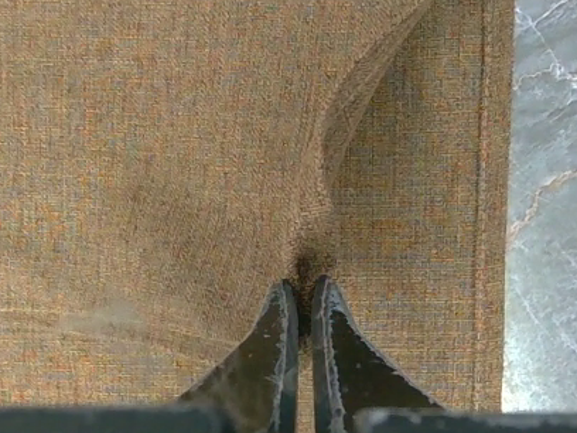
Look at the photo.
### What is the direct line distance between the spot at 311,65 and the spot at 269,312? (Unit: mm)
107 millimeters

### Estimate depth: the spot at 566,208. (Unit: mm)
192 millimeters

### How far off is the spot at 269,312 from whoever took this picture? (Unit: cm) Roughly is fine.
12 centimeters

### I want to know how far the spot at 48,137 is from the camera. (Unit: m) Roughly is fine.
0.22 meters

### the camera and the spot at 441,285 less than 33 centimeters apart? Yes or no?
Yes

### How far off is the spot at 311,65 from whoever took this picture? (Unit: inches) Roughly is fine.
8 inches

